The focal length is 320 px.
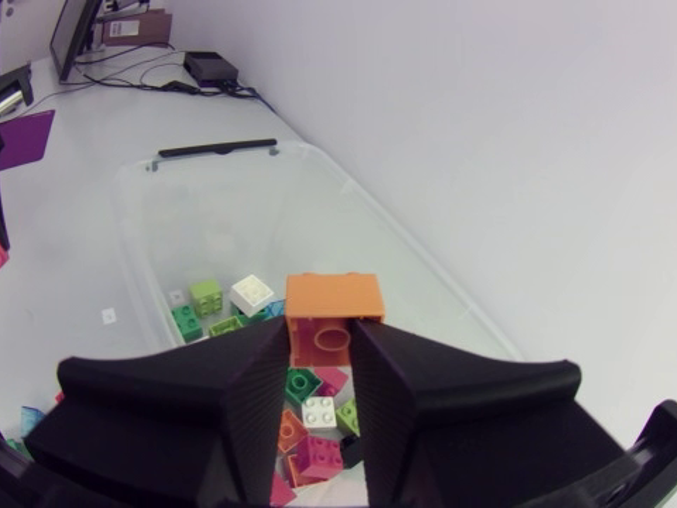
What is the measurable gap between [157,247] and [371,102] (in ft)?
1.52

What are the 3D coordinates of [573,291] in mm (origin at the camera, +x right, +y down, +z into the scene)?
(328, 56, 359)

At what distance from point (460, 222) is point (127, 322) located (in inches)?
18.69

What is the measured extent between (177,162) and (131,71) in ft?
2.94

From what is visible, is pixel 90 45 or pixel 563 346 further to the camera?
pixel 90 45

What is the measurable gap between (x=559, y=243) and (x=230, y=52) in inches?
43.07

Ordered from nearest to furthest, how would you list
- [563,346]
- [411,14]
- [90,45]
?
[563,346], [411,14], [90,45]

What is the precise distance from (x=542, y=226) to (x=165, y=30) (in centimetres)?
221.6

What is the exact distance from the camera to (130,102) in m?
0.59

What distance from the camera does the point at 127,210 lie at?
161 mm

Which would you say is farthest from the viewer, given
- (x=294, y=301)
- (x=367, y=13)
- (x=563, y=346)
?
(x=367, y=13)

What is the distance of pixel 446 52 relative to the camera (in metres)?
0.41

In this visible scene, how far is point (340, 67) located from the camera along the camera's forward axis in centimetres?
57.8

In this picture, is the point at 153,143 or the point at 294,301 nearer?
the point at 294,301

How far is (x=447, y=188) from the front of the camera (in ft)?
1.58

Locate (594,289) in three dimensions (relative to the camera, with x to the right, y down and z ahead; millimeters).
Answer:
(349, 54, 333)

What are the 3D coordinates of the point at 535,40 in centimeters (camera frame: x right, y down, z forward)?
(27.3, -28.3, 30.1)

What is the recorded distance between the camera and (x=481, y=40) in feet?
1.18

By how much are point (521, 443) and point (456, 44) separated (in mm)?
523

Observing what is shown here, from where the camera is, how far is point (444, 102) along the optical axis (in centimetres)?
44.3

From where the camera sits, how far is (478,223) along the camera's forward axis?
0.46 metres

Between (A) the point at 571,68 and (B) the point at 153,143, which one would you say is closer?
(A) the point at 571,68

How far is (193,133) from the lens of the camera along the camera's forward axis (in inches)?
22.64
